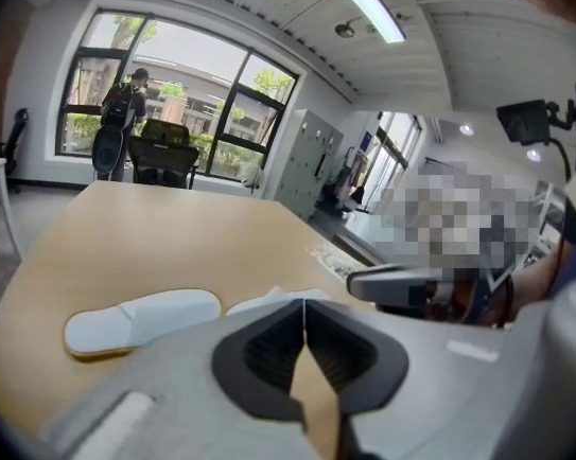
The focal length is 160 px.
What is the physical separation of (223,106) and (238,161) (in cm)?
93.7

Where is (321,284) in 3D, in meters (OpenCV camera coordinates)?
(0.095, 0.157, 0.437)

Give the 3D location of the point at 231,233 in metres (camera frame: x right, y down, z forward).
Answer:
(-0.189, 0.013, 0.521)

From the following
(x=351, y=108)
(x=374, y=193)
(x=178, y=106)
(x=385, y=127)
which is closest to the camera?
(x=178, y=106)

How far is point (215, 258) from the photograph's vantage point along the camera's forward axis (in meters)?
0.393

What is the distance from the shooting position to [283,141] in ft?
7.452

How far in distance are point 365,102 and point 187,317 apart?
364.6cm

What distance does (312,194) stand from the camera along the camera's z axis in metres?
2.738

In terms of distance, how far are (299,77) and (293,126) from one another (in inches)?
40.83

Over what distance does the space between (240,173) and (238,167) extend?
103 millimetres

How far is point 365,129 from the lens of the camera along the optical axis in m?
3.007

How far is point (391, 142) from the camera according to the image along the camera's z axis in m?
3.835

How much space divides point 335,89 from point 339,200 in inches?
87.57

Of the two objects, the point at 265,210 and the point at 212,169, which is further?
the point at 212,169

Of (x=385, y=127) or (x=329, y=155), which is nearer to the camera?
(x=329, y=155)

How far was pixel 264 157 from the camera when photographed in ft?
8.757

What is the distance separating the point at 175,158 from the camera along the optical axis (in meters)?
0.942

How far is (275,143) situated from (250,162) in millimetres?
560

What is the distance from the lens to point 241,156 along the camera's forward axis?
8.357 feet

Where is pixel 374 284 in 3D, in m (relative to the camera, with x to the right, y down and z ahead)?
(0.081, 0.052, 0.134)

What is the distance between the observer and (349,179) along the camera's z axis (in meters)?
3.074

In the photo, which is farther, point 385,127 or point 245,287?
point 385,127

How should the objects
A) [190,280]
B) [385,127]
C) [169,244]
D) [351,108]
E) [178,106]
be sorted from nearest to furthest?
[190,280], [169,244], [178,106], [351,108], [385,127]
